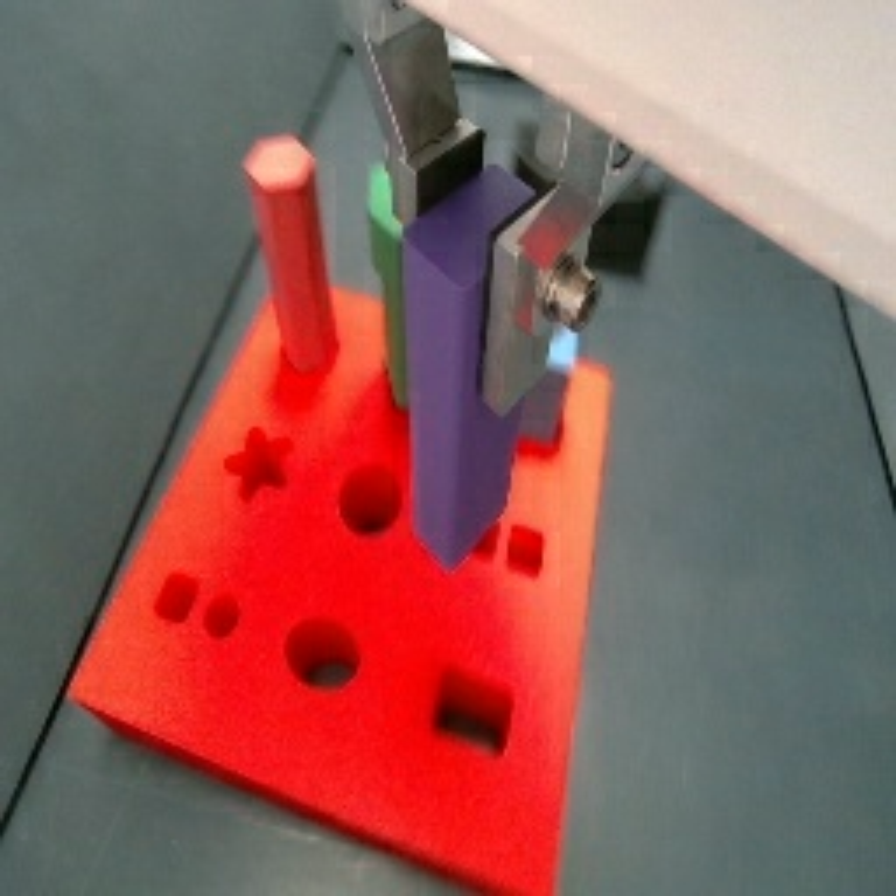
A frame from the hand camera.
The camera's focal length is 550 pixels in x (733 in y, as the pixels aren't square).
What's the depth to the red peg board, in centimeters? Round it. Around 27 centimetres
